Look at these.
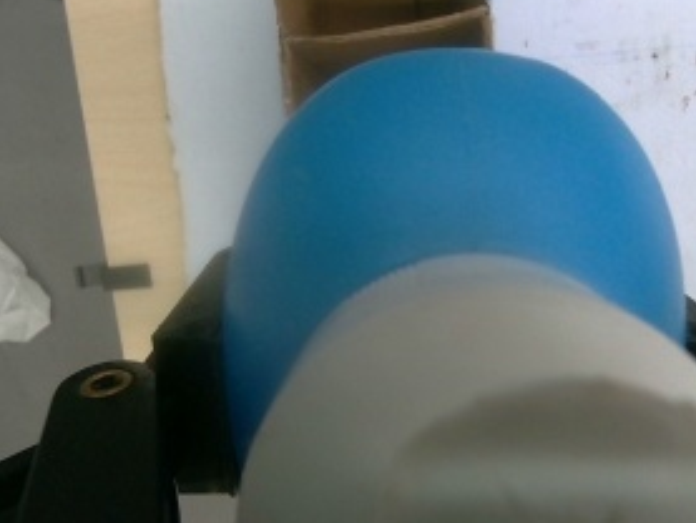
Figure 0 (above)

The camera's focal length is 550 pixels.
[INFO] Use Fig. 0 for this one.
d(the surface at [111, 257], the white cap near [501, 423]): 48.7cm.
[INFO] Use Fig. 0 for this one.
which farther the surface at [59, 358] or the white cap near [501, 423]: The surface at [59, 358].
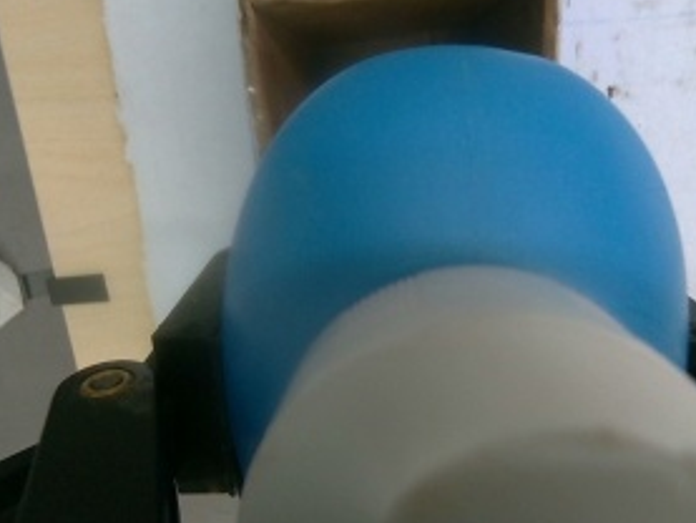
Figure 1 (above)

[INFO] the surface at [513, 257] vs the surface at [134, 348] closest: The surface at [513, 257].
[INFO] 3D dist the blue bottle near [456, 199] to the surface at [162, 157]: 32.5cm.
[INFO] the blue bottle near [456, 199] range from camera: 7.8cm.
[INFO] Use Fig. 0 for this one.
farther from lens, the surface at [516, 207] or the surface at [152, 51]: The surface at [152, 51].
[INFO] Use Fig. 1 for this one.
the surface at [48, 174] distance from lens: 38.4cm.
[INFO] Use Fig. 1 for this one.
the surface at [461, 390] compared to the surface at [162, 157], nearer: The surface at [461, 390].
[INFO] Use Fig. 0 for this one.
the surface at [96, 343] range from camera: 121.4cm.
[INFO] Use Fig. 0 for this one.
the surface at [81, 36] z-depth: 44.8cm.
